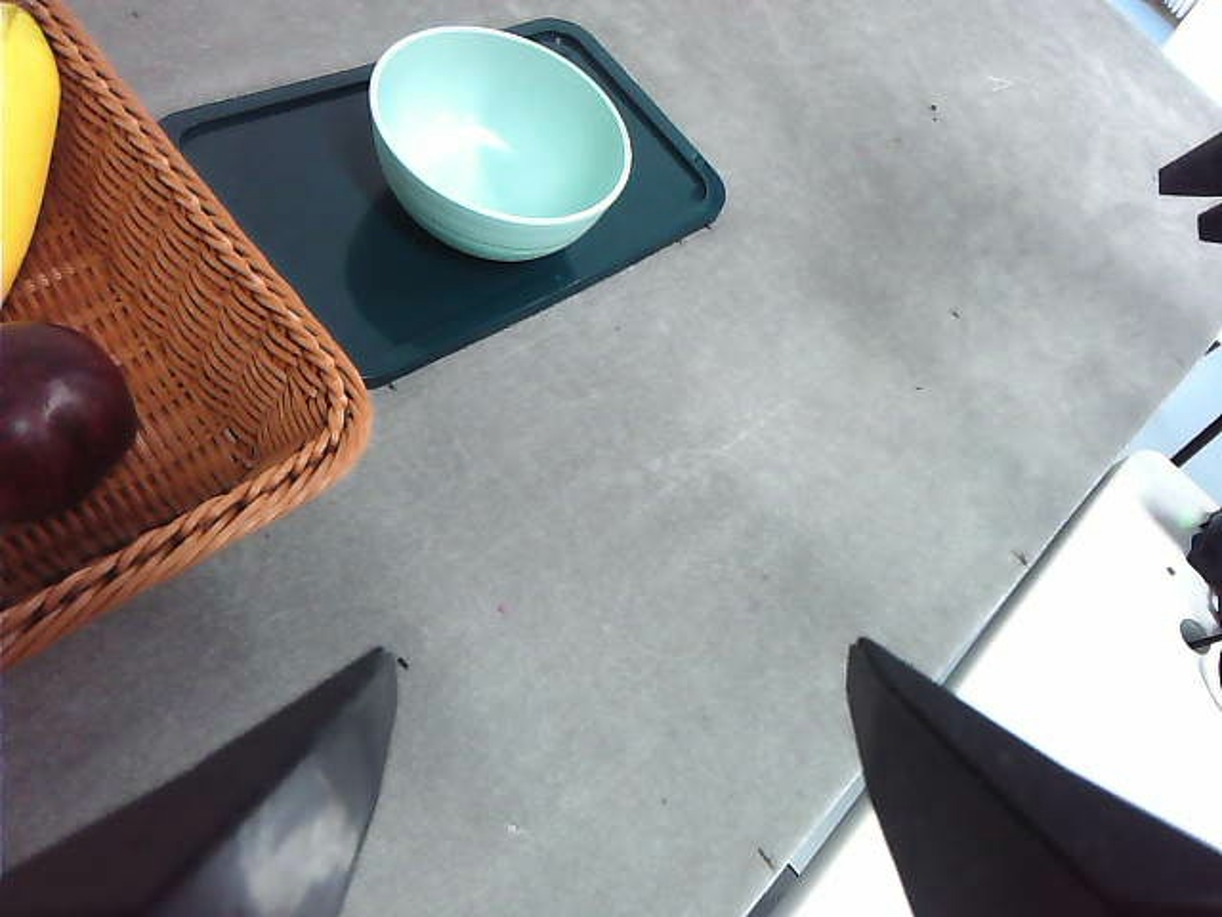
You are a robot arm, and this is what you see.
Would a 68mm slot accommodate the bowl widthwise?
1: Yes 2: No
Answer: 2
Can you tell how far the bowl is from the camera?
1: 313mm 2: 459mm 3: 675mm 4: 213mm
Answer: 2
Estimate depth: the basket.
1: 325mm 2: 478mm
Answer: 1
